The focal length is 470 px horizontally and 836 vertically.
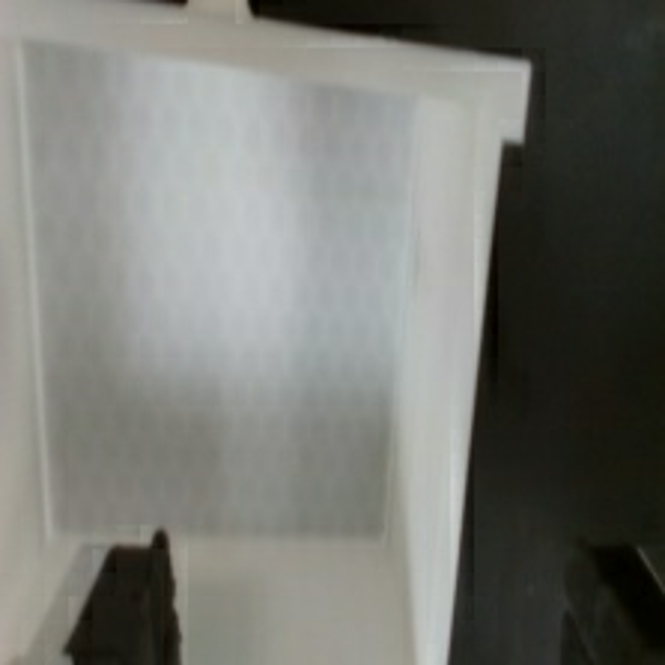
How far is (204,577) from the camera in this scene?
0.424ft

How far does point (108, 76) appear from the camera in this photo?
115mm

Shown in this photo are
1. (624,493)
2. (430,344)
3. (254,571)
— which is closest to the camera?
(430,344)

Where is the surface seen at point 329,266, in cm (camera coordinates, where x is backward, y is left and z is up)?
(-12.9, 0.1, 1.0)

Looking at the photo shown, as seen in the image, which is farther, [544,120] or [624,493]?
[624,493]

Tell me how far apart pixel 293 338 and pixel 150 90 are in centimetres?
5.0

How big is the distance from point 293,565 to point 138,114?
7.9cm

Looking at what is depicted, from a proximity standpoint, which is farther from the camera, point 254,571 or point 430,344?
point 254,571

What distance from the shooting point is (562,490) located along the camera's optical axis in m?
0.151

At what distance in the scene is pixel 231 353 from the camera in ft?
0.427

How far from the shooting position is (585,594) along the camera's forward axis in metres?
0.080

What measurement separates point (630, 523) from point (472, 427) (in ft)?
0.199

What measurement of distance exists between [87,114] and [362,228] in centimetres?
7.0

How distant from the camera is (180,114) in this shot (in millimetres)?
118

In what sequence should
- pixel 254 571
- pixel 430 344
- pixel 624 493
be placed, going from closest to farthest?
pixel 430 344, pixel 254 571, pixel 624 493

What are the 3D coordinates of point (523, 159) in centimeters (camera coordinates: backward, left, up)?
(-13.0, -5.3, 2.7)

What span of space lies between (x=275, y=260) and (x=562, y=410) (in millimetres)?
92

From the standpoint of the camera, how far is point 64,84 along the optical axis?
0.114m

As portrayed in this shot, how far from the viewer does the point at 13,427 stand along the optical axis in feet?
0.400

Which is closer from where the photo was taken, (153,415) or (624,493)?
(153,415)

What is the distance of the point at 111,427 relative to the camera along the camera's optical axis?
13.0 centimetres

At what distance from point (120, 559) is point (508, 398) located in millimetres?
110

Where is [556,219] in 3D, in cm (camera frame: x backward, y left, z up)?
(-13.4, -6.4, 1.8)
